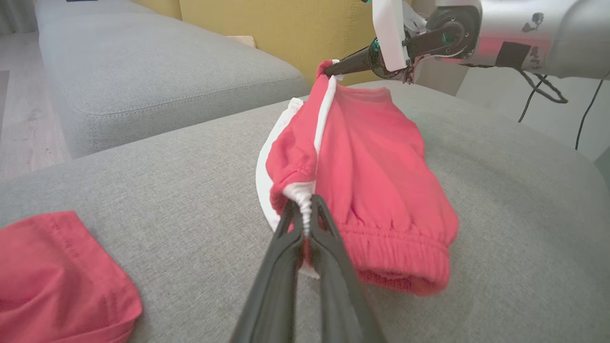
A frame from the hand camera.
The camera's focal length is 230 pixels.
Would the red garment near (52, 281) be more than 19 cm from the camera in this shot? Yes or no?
no
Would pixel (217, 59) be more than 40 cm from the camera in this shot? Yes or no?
yes
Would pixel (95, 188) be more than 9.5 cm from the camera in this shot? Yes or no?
yes
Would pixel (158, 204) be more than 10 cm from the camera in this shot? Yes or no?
yes
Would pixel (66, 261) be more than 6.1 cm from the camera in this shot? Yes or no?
yes
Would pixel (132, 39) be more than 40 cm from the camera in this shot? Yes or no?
yes
